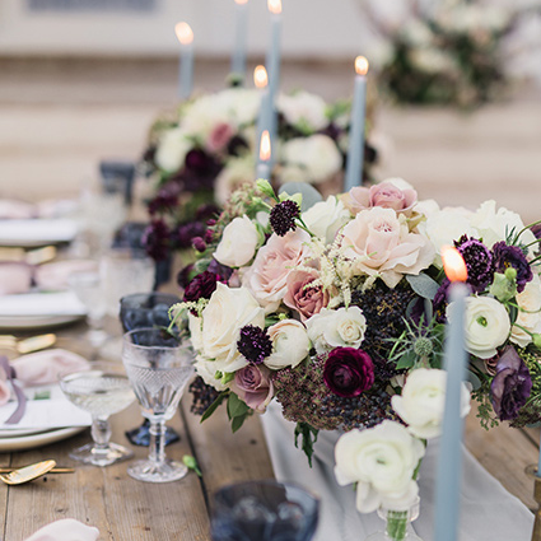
how far away is the pink rose at <385, 246> from the camera in this shot
A rough figure will do.
about 1.4 m

